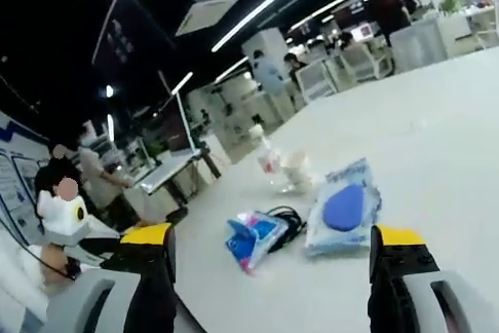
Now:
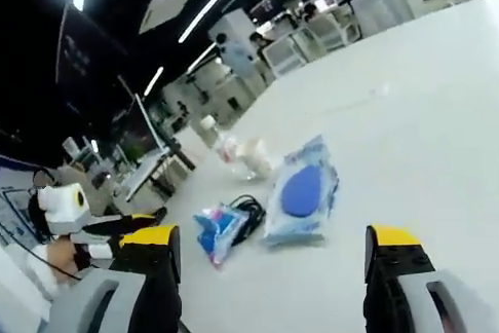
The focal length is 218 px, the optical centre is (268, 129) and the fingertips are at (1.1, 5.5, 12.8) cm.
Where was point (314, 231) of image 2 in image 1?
[362, 243]
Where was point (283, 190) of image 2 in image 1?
[326, 205]
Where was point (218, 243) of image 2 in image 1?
[256, 248]
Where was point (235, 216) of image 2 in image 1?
[276, 224]
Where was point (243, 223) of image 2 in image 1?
[284, 232]
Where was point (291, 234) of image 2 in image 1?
[338, 245]
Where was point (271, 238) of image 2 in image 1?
[315, 248]
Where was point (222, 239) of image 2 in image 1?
[260, 245]
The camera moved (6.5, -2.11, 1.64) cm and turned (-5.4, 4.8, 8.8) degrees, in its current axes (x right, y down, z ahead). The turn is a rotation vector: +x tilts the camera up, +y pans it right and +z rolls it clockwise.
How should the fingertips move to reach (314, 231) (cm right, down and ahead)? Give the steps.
In image 1: (362, 243)
Lens distortion: too large to triangulate
Depth: about 25.3 cm
Right of the camera: about 5.9 cm
Down from the camera: about 13.1 cm
Offset = (right, down, depth) - fingertips = (5.9, 13.1, 25.3) - (1.1, 5.5, 12.8) = (4.8, 7.6, 12.5) cm
Would the fingertips close on that exact spot? no
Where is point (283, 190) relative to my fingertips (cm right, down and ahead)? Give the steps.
In image 1: (326, 205)
Lens distortion: too large to triangulate
Depth: about 38.2 cm
Right of the camera: about 2.8 cm
Down from the camera: about 11.1 cm
Offset = (right, down, depth) - fingertips = (2.8, 11.1, 38.2) - (1.1, 5.5, 12.8) = (1.7, 5.6, 25.4) cm
Would the fingertips close on that exact spot? no
